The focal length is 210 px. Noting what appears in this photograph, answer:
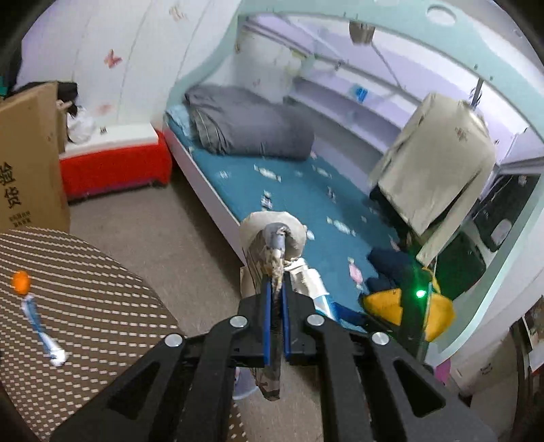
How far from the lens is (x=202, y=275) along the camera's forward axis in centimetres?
102.5

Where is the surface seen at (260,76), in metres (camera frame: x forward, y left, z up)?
(1.486, 0.110, 1.316)

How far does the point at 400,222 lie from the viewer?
1.231 m

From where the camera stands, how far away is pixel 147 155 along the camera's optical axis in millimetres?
1088

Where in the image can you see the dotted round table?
(95, 306)

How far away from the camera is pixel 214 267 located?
109.1 centimetres

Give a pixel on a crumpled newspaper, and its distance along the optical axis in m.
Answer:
[272,251], 0.110 m

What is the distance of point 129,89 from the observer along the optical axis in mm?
923

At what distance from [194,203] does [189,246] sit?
15.20 inches

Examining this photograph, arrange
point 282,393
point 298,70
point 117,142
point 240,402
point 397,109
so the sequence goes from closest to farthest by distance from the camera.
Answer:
point 240,402
point 282,393
point 117,142
point 397,109
point 298,70

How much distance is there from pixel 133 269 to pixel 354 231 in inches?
46.22

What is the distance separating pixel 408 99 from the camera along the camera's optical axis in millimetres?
1127

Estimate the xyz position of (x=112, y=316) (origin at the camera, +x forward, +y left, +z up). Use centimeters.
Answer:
(16.3, 17.8, -9.8)

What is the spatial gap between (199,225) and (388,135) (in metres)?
1.477

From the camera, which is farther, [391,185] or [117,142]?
[117,142]

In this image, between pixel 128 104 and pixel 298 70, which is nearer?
pixel 128 104

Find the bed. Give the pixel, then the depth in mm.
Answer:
(288,191), 1109 mm

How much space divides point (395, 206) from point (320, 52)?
5.662 feet

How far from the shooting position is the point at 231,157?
1145 mm

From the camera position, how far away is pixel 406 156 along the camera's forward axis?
693 millimetres
